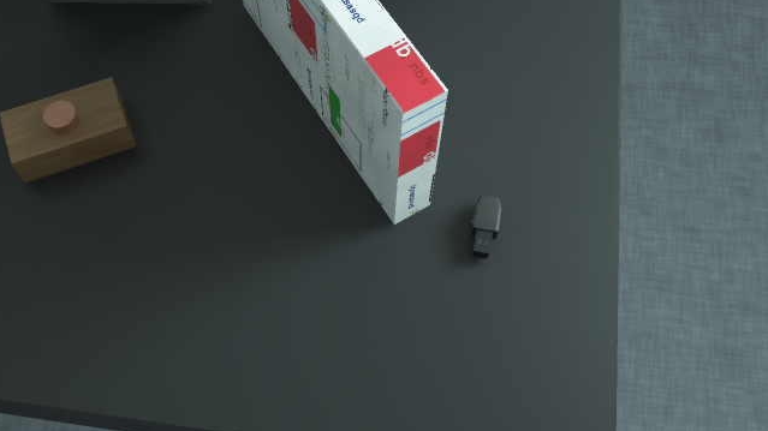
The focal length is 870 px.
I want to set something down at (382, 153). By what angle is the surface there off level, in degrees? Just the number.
90
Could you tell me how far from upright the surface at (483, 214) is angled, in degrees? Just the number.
90
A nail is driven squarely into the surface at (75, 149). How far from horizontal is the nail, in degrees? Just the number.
1
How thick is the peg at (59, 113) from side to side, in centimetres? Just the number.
1.7
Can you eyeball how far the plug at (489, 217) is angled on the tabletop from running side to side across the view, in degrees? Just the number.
80
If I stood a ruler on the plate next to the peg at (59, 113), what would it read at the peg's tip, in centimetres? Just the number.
0.8
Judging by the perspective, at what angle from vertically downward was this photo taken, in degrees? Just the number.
26
